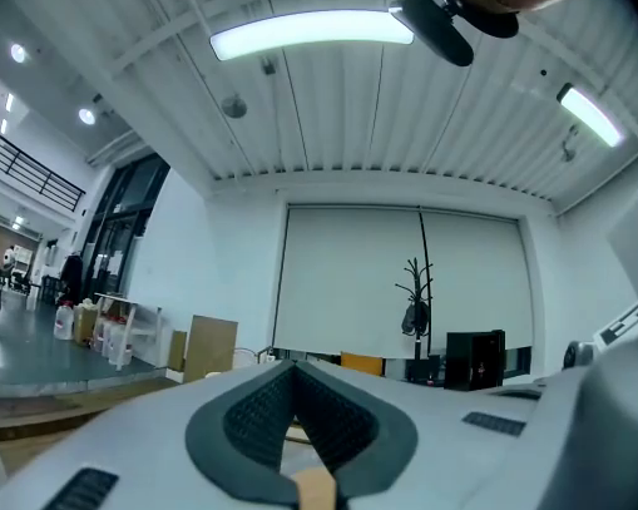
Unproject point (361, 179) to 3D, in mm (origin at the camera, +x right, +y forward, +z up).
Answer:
(525, 2242, 913)

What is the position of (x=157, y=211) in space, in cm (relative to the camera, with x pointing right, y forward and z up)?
(-269.5, 251.0, 80.6)

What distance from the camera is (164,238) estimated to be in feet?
7.549

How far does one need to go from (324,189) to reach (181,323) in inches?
96.28

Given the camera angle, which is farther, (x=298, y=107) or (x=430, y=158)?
(x=430, y=158)

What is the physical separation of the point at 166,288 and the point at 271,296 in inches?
60.16

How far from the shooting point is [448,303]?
77.65 inches

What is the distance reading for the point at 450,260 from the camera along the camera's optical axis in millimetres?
2144

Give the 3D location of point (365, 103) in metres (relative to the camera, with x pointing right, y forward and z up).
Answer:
(0.458, 1.516, 1.401)

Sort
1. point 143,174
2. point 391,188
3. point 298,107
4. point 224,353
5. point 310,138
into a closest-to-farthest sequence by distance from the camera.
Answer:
1. point 298,107
2. point 224,353
3. point 310,138
4. point 391,188
5. point 143,174

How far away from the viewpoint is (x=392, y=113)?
1.587m

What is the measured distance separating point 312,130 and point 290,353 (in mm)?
2466

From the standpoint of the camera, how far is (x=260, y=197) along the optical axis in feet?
7.880

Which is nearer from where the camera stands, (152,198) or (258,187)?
(258,187)

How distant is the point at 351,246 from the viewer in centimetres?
227.9

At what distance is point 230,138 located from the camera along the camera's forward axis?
5.992ft

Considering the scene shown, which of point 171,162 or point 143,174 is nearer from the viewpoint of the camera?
point 171,162

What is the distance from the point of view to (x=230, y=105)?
111.8cm

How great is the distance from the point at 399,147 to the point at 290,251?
1764 mm

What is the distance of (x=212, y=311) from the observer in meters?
1.910

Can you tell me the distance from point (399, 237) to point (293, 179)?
148.3 cm

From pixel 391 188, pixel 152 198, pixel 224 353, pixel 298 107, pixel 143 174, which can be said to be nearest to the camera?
pixel 298 107

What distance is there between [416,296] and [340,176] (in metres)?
1.611
